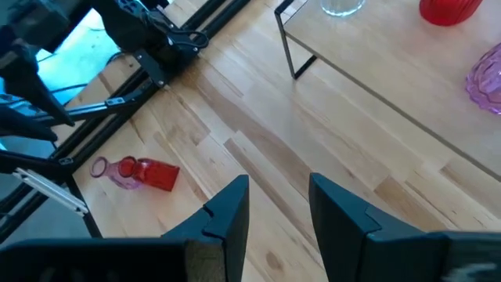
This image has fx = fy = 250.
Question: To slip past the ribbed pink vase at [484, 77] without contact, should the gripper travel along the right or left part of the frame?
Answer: left

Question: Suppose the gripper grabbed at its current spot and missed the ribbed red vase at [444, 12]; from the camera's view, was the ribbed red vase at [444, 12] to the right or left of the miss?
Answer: right

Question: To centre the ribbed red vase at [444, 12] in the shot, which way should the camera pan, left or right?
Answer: right

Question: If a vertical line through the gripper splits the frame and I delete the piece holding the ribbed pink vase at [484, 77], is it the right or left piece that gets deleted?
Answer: right

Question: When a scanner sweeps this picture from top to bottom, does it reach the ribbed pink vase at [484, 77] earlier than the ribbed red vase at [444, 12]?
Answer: no

